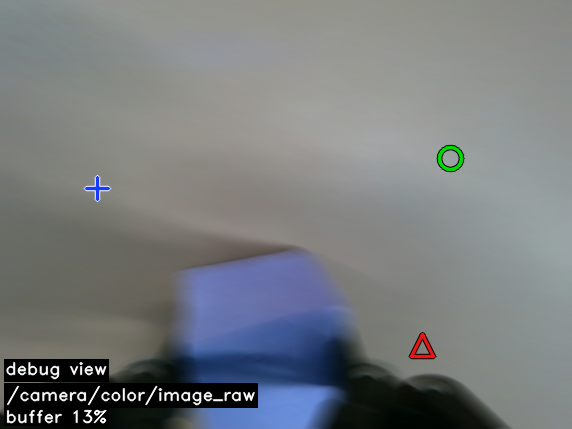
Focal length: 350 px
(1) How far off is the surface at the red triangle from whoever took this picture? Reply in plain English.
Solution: From the lens, the surface at the red triangle is about 22.4 cm away.
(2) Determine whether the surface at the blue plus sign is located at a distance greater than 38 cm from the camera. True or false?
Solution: False
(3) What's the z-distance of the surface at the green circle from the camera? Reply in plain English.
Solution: Relative to the camera, the surface at the green circle sits at a depth of 18.9 cm.
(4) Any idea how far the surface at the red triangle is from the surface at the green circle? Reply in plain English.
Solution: The actual distance between the surface at the red triangle and the surface at the green circle is close to 12.1 cm.
